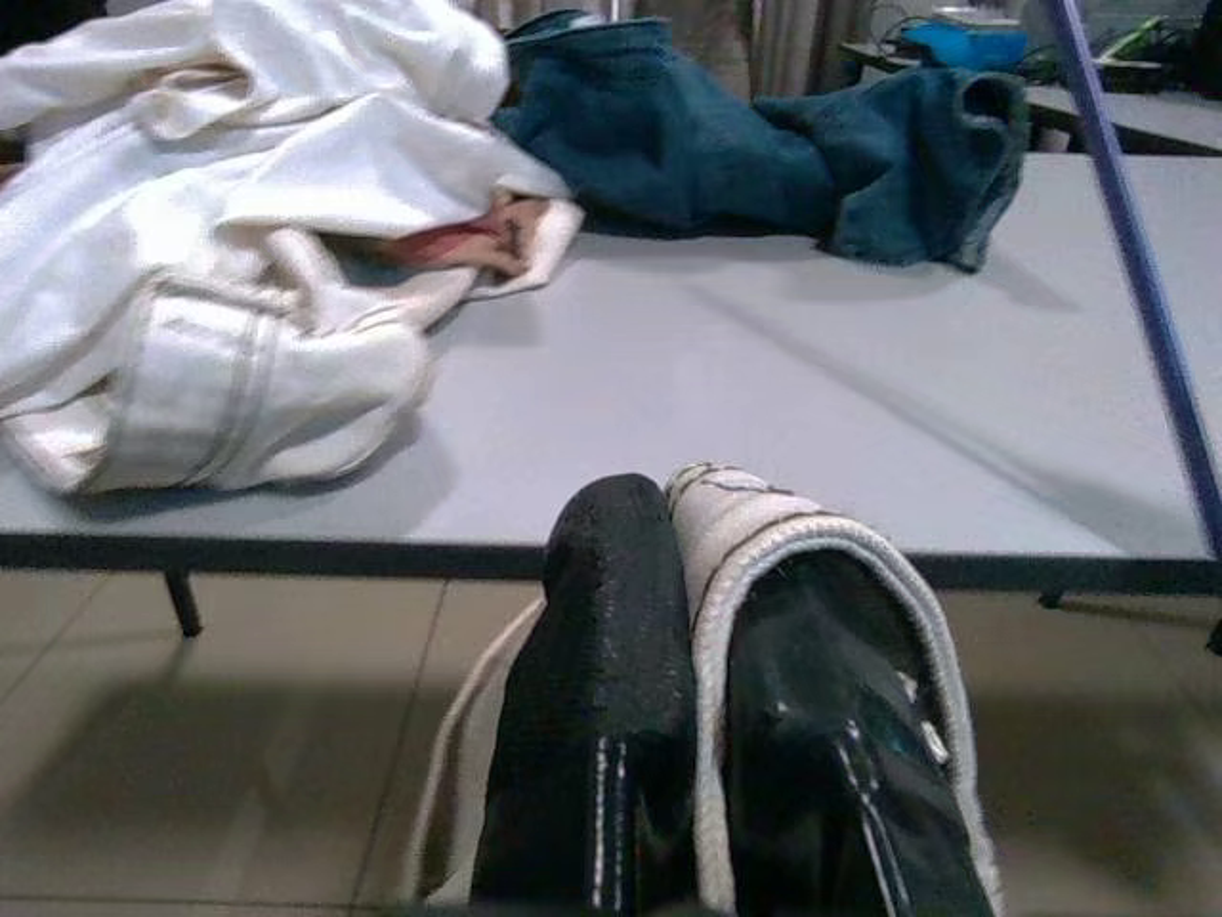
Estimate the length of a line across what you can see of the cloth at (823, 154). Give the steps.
Actual span ≈ 30.5 cm
Edge pixels: (515, 105), (1016, 186)
Span in pixels = √((1016 − 515)² + (186 − 105)²) = 508 px
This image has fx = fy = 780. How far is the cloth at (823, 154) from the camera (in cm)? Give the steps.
Distance = focal length × actual span ÷ span in pixels = 780 × 30.5 ÷ 508 = 46.8 cm
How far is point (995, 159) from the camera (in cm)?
43.4
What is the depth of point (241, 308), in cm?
22.9
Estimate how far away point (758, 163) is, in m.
0.476
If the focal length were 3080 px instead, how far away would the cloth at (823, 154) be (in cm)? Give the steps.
Distance = focal length × actual span ÷ span in pixels = 3080 × 30.5 ÷ 508 = 184.9 cm
